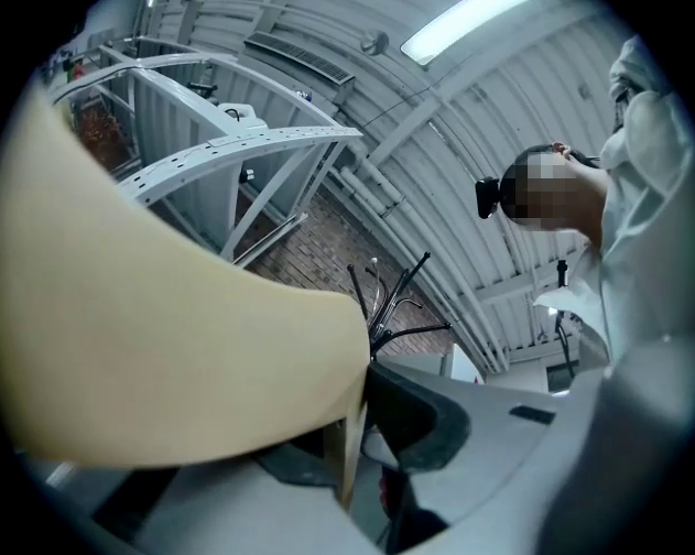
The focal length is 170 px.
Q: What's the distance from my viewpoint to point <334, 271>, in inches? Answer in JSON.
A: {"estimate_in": 44.6}
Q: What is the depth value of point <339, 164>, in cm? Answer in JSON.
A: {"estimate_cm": 128.3}
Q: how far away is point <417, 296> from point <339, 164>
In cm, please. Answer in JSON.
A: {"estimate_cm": 147.8}
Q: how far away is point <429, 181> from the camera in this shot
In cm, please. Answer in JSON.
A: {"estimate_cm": 133.7}
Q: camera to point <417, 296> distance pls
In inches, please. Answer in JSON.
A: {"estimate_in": 65.1}
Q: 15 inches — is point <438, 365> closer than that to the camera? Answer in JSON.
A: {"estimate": false}
